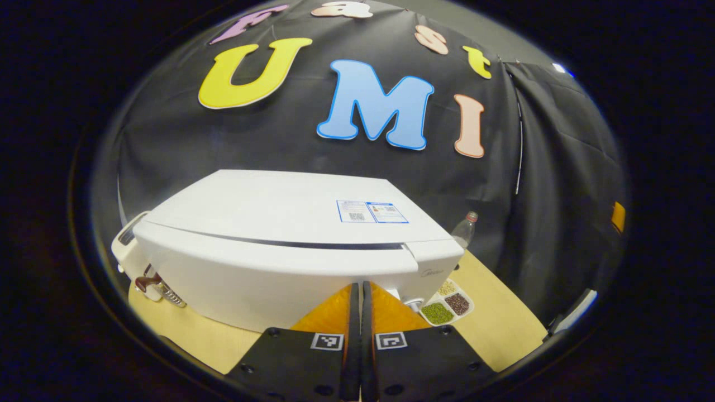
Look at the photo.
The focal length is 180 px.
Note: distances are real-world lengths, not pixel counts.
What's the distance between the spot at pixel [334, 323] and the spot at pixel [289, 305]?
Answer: 101 mm
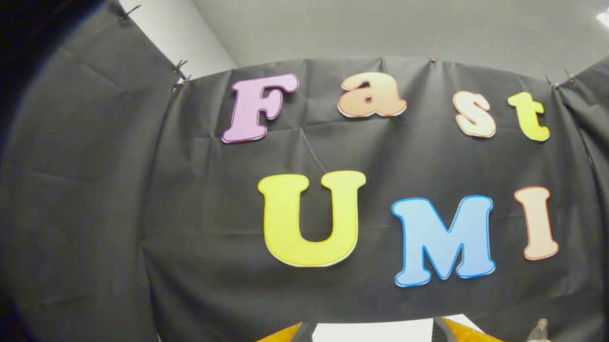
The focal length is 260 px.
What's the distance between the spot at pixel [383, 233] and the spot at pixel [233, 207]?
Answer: 505 mm
